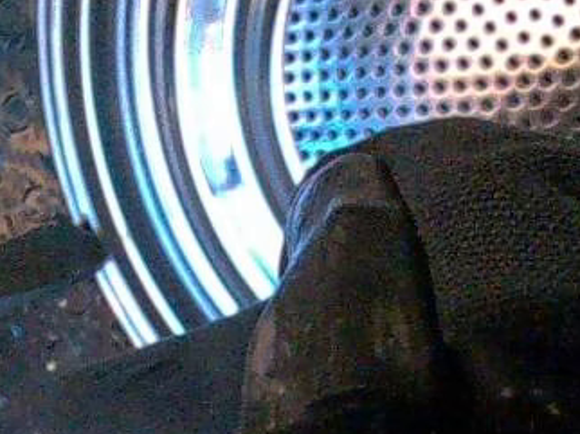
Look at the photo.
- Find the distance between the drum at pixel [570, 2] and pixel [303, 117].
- 19.1 cm
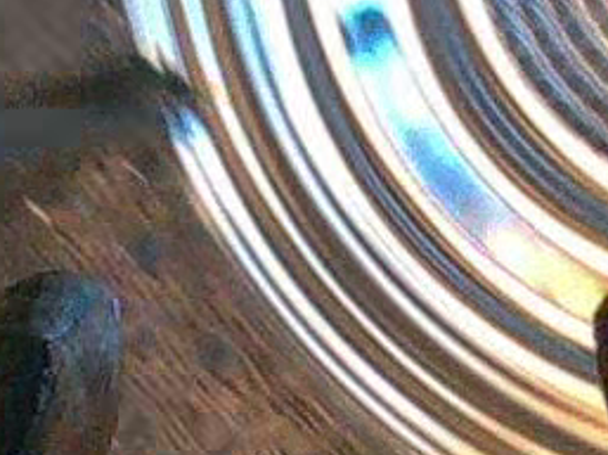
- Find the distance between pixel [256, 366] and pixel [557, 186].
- 16.8 cm
